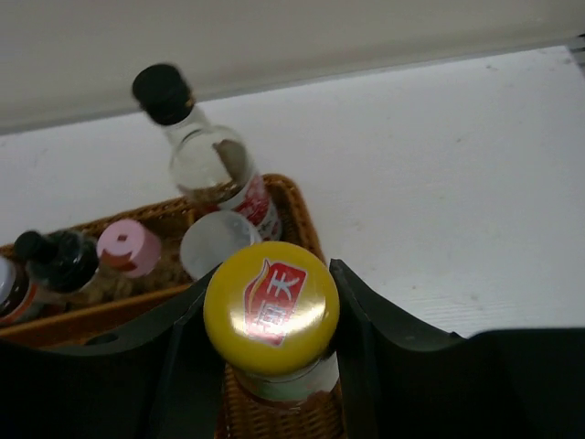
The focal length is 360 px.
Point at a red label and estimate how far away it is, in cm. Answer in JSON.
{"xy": [271, 296], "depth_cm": 9.5}
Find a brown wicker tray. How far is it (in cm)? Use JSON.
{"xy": [247, 420], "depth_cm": 34.8}
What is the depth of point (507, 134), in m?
0.460
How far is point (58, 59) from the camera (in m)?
0.501
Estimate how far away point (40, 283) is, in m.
0.325
